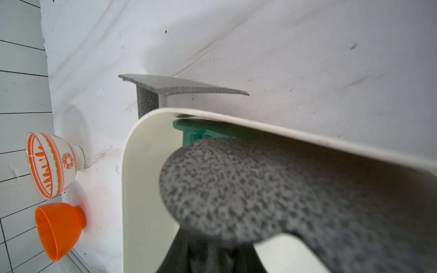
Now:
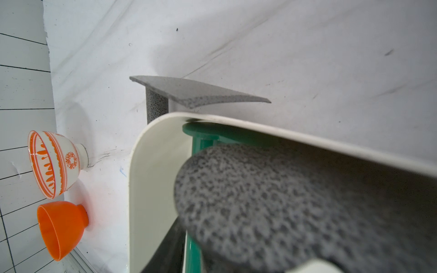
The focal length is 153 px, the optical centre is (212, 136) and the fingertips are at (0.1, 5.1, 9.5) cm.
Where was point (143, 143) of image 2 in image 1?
[135, 138]
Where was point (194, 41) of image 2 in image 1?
[182, 42]
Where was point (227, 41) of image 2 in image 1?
[211, 40]
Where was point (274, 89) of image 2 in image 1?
[255, 84]
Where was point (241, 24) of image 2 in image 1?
[223, 24]
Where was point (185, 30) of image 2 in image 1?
[173, 32]
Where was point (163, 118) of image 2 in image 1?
[153, 113]
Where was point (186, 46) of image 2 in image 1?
[174, 46]
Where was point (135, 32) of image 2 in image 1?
[127, 35]
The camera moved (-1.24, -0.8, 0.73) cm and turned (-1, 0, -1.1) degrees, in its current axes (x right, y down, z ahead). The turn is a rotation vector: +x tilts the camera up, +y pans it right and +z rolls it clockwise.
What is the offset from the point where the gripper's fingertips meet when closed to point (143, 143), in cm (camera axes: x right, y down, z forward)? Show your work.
Same point in image 1: (135, 138)
Lens distortion: small
Without the rotation = (135, 138) rotated by (1, 0, 1.1) degrees = (135, 134)
Parallax in y = 134 − 143 = -9 px, too small to triangulate
Depth by eye ≈ 10.0 cm
Right of the camera = (x − centre x) × depth / focal length = (143 − 212) × 10.0 / 153 = -4.5 cm
Down from the camera = (y − centre y) × depth / focal length = (143 − 136) × 10.0 / 153 = 0.5 cm
From the fingertips = (right, down, depth) − fingertips = (-4.5, 0.5, 10.0) − (0.1, 5.1, 9.5) = (-4.6, -4.6, 0.5) cm
Between the fingers? no
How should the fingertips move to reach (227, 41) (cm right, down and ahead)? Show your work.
Same point in image 1: (211, 40)
Lens distortion: small
Without the rotation = (211, 40) rotated by (1, 0, 1.1) degrees = (213, 36)
Parallax in x = 213 − 227 = -14 px
Pixels from centre = 213 − 212 = 1 px
Depth = (focal length × move right − pixels from centre × move ahead) / parallax = (153 × (-1.24) − 1 × 0.73) / (-14) = (-189.72 − 0.73) / (-14) = -190.45 / (-14) = 13.6 cm
Right of the camera ≈ 1.3 cm
Down from the camera ≈ -7.9 cm
From the fingertips = (right, down, depth) − fingertips = (1.3, -7.9, 13.6) − (0.1, 5.1, 9.5) = (1.2, -13.0, 4.1) cm
Between the fingers? no
